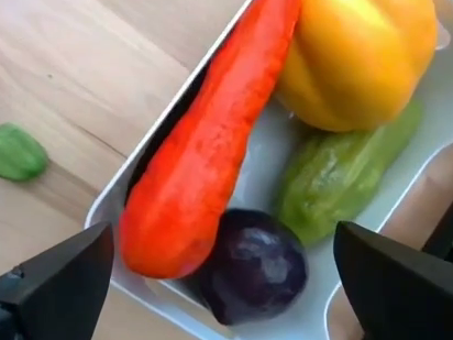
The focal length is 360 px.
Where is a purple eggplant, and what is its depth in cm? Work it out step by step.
Location: (255, 266)
Opposite edges: (225, 325), (278, 223)
Size in the image = sqrt((278 - 225)^2 + (325 - 223)^2) = 115 px
True size: about 6.0 cm
Distance = focal length * true size / size in the image = 360 * 6.0 / 115 = 18.8 cm
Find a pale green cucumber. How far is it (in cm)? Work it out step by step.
Location: (341, 171)
Opposite edges: (313, 135), (379, 186)
Size in the image = sqrt((379 - 313)^2 + (186 - 135)^2) = 83 px
True size: about 4.8 cm
Distance = focal length * true size / size in the image = 360 * 4.8 / 83 = 20.8 cm
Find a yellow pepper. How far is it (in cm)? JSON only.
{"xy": [363, 45], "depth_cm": 15.3}
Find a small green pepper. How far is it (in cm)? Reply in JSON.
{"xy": [12, 152], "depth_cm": 18.8}
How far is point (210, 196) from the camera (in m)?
0.135
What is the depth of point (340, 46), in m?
0.153
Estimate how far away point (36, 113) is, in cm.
20.8
